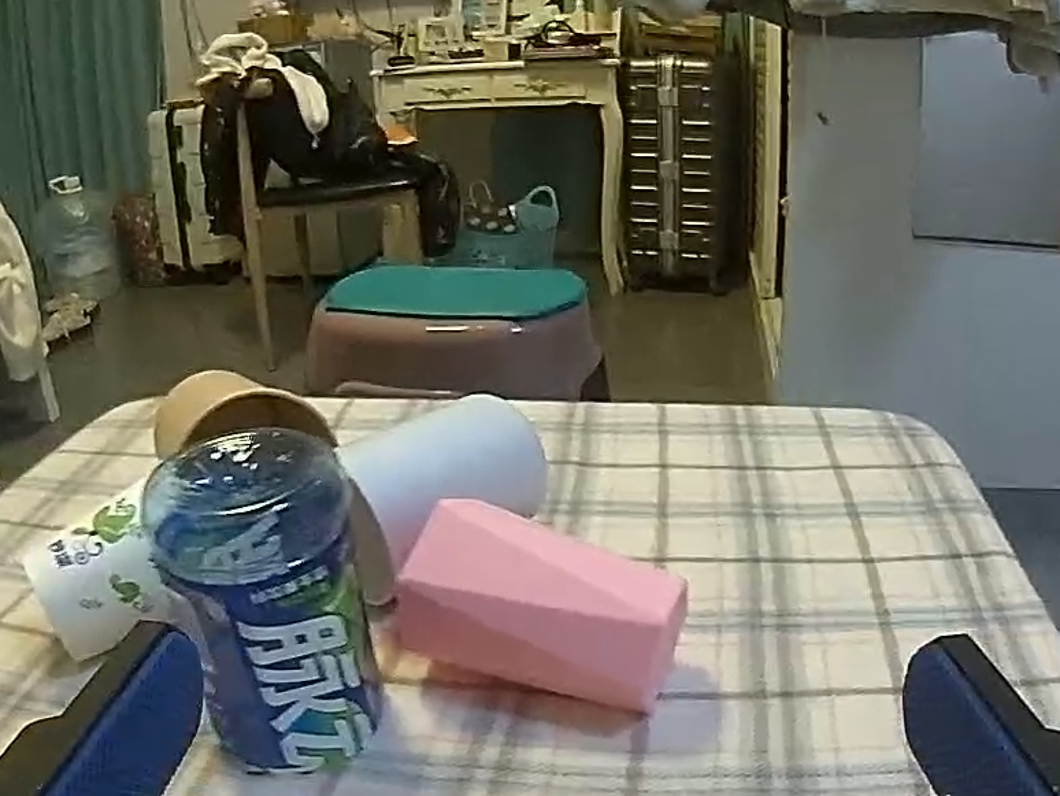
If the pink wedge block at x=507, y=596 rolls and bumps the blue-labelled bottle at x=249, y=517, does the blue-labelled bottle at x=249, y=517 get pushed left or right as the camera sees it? left
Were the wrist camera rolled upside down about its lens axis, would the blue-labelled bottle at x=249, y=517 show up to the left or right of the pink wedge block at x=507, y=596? right
